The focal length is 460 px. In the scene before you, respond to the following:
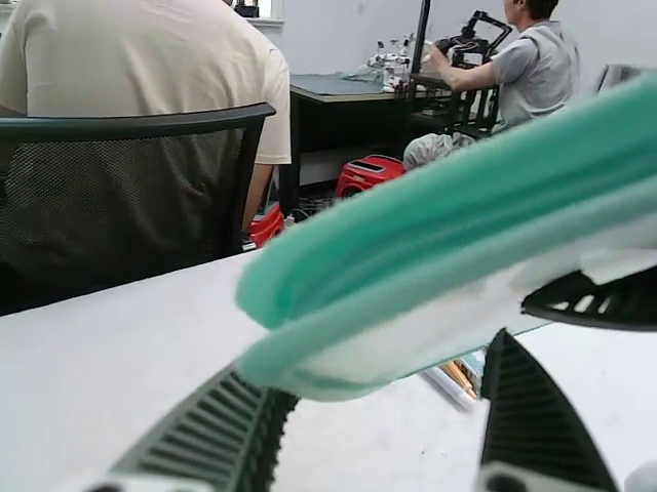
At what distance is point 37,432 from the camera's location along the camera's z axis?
1.294 feet

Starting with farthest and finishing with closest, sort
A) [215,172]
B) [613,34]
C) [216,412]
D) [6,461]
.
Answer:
[613,34] → [215,172] → [6,461] → [216,412]

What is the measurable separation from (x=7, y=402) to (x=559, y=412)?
0.492 meters

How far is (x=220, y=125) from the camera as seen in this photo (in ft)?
2.221

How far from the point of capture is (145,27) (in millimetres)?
675

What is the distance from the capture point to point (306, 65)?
112.43 inches

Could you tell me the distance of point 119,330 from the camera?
0.523 metres

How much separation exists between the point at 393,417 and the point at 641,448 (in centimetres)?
19.9

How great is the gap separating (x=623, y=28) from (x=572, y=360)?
2.479 metres

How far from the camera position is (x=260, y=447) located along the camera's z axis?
93 millimetres

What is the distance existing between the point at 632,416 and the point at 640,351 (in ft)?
0.343

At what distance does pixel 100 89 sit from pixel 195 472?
0.704 metres

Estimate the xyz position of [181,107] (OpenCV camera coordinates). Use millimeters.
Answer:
(-230, -215, 729)

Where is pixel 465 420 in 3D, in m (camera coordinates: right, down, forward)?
(0.119, 0.153, 0.402)

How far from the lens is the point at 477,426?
0.397 meters

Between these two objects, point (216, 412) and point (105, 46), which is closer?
point (216, 412)

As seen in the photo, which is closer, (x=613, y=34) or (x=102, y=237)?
(x=102, y=237)

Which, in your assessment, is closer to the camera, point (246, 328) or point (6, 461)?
point (6, 461)

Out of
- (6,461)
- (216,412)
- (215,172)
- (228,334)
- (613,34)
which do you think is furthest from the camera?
(613,34)

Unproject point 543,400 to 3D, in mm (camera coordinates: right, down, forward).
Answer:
(43, 31, 92)

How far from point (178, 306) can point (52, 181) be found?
0.242m

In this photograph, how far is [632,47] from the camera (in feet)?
7.445

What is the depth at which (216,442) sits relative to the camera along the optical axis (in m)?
0.090
